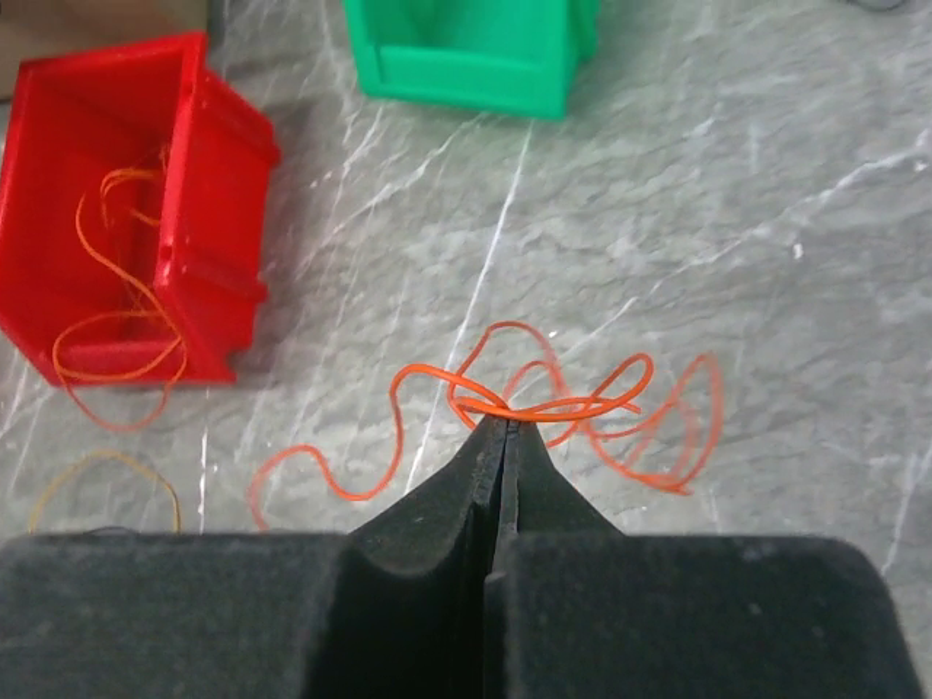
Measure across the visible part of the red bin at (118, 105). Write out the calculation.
True size ≈ 17.9 cm
Opposite edges: (114, 373), (146, 42)
Apparent size = √((146 - 114)² + (373 - 42)²) = 333 px
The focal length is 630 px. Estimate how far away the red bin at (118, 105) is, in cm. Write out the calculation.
Distance from the camera = focal length × true size / apparent size = 630 × 17.9 / 333 = 33.9 cm
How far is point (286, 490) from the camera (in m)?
0.351
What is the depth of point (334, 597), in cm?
3.3
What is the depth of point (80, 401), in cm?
39.4
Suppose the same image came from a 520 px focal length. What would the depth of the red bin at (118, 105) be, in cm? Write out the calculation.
Distance from the camera = focal length × true size / apparent size = 520 × 17.9 / 333 = 28.0 cm
